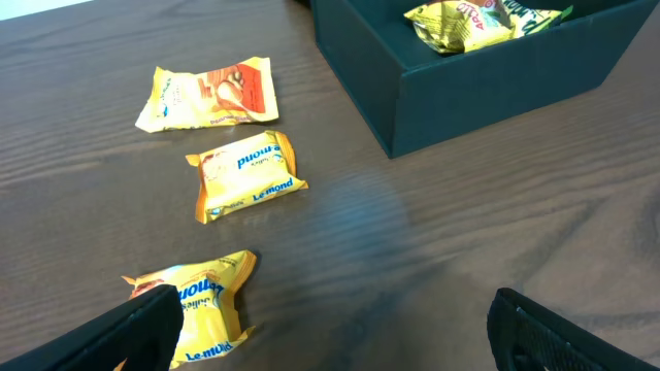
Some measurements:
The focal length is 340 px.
Left or right: which way does the box seen at (427, 96) travel to reach the yellow packet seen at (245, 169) in this shot? Format: JSON
=> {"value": "left"}
The direction from the yellow packet to the box seen at (427, 96) in the image: down or up? Format: JSON
=> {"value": "up"}
Does pushing the gripper 60 millimeters ahead make its fingertips overshoot the yellow packet? Format: JSON
=> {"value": false}
